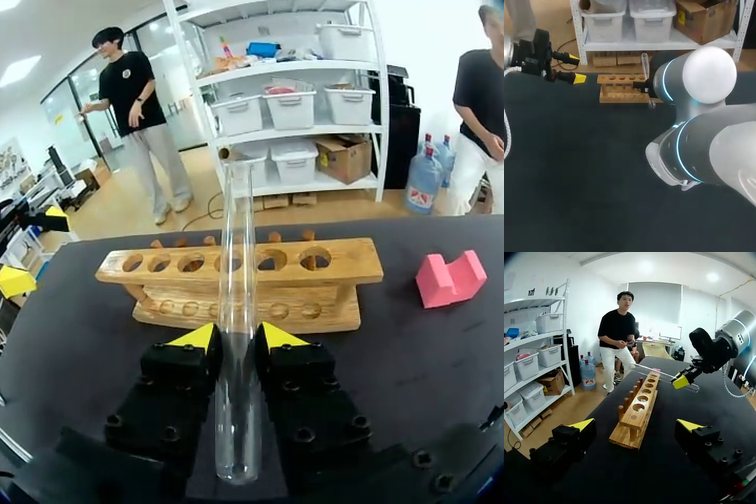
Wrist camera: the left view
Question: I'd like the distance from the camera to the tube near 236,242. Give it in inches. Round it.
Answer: 5 in

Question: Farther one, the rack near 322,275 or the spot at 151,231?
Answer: the spot at 151,231

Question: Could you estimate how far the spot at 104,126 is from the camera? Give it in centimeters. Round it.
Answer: 314 cm

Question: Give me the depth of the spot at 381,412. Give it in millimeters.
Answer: 123 mm

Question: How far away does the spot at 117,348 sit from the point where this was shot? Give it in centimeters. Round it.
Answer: 20 cm

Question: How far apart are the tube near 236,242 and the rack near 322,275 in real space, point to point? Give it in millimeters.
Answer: 58 mm

